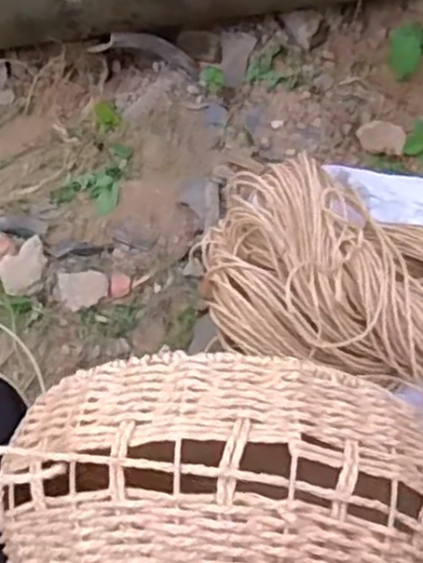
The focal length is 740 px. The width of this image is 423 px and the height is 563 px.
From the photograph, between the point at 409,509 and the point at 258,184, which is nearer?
the point at 409,509

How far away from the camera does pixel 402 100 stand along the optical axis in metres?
1.259

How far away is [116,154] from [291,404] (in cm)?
87.1

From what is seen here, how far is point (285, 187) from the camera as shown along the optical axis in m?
0.932

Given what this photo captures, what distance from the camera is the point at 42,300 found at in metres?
1.030

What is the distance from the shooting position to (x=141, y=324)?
3.380 ft

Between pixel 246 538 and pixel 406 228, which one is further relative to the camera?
pixel 406 228

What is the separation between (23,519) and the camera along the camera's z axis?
424 millimetres

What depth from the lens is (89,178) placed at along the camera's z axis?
1182 mm

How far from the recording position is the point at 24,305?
1.031 meters

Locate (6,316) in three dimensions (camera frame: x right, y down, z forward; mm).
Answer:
(-290, 49, 1030)

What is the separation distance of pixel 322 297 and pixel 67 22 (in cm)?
61.7

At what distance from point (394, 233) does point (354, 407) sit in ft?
1.979

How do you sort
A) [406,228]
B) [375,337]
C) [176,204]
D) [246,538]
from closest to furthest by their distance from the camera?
[246,538], [375,337], [406,228], [176,204]

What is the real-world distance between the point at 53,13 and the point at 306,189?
50.2 centimetres

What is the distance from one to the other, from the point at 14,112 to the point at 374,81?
2.052 feet

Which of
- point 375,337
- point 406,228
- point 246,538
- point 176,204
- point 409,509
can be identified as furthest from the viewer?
point 176,204

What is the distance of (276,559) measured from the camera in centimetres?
37.5

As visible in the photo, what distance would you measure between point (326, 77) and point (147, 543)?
102.9 centimetres

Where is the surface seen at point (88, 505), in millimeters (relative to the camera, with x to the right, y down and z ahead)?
(-65, 118, 394)

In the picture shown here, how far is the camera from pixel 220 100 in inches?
50.08

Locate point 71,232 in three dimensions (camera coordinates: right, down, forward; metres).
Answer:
(-0.214, -0.076, 1.109)

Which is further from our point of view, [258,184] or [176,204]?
[176,204]
